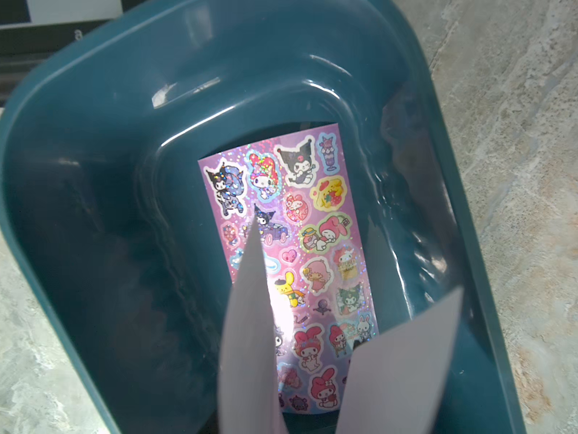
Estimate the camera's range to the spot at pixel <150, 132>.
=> about 5.4 inches
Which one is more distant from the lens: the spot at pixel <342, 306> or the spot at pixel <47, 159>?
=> the spot at pixel <342, 306>
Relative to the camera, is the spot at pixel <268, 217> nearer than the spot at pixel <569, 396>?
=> yes
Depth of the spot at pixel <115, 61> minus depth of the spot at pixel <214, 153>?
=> about -2.3 inches
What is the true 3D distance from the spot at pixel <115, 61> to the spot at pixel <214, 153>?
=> about 2.5 inches
